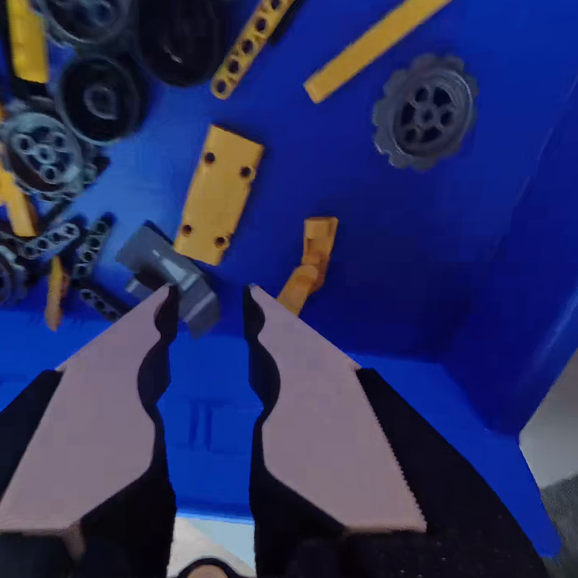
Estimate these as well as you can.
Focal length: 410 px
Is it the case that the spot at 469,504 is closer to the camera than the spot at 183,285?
Yes
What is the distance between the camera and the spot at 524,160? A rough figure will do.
Approximately 20 cm
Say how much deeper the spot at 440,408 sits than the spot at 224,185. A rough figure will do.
Approximately 3 cm
